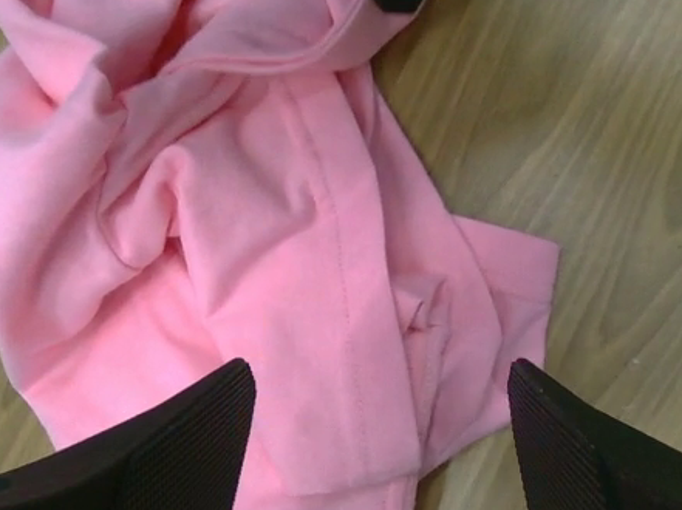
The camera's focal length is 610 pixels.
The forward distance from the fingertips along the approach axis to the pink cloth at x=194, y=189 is 0.066 m.
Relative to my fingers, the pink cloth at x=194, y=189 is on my left.
